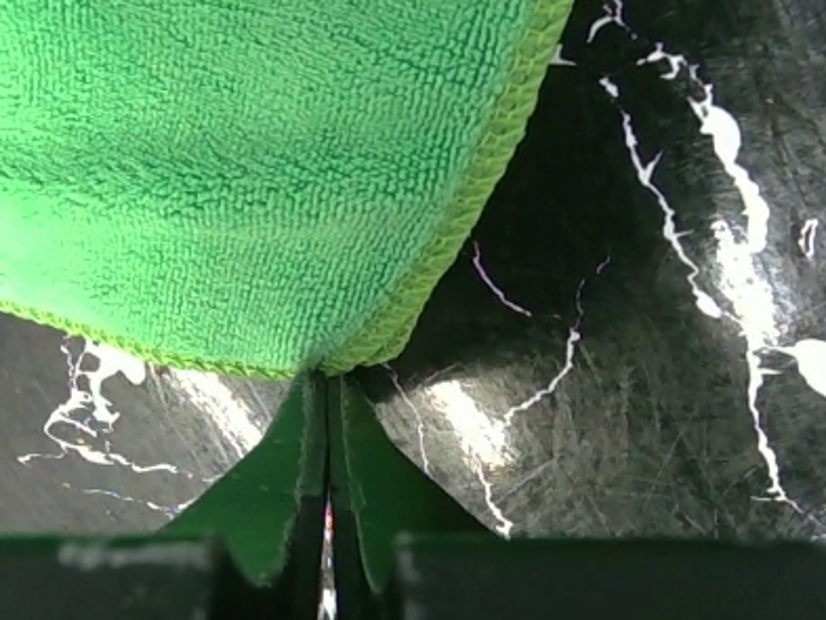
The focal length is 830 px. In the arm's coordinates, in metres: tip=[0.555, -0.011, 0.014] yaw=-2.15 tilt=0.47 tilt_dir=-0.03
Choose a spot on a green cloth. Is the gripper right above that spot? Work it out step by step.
Green cloth: at (156, 66)
Spot straight below the gripper: (326, 393)
Gap right in the image ≈ -0.023 m
Gap up in the image ≈ 0.059 m
Image right, in the arm's axes = (cos(yaw), sin(yaw)) = (cos(-2.15), sin(-2.15)) = (-0.547, -0.837)
Image up, in the arm's axes = (-sin(yaw), cos(yaw)) = (0.837, -0.547)
Move = gap right * image right + gap up * image up = -0.023 * (-0.547, -0.837) + 0.059 * (0.837, -0.547) = (0.062, -0.013) m
New position = tip + move = (0.555, -0.011) + (0.062, -0.013) = (0.617, -0.024) m
Length of the move = sqrt(0.062^2 + (-0.013)^2) = 0.063 m
Lined up (within 0.02 m)? 0.063 >= 0.02, so no
